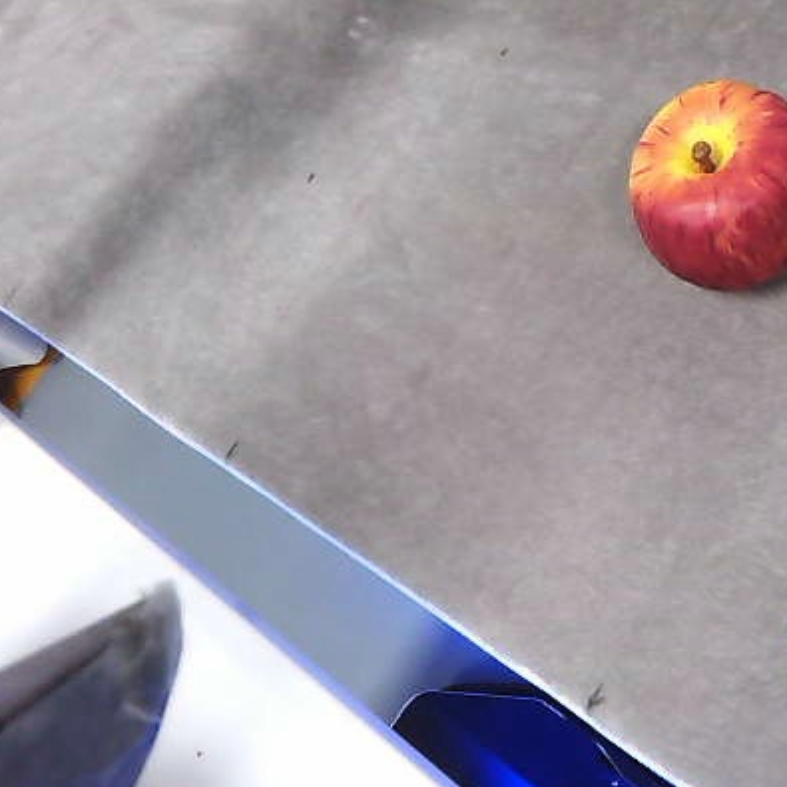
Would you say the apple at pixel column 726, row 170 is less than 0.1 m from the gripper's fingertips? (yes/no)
No.
